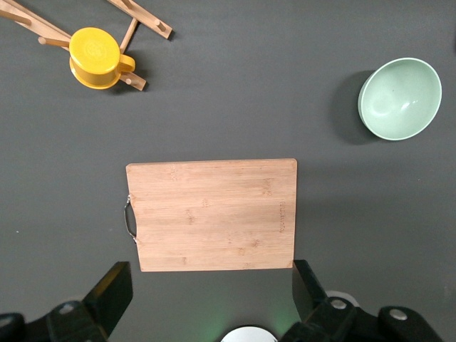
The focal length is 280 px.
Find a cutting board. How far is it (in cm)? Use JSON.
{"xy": [211, 214], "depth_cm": 56.1}
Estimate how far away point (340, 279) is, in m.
0.615
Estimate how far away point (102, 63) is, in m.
0.397
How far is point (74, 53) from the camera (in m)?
0.381
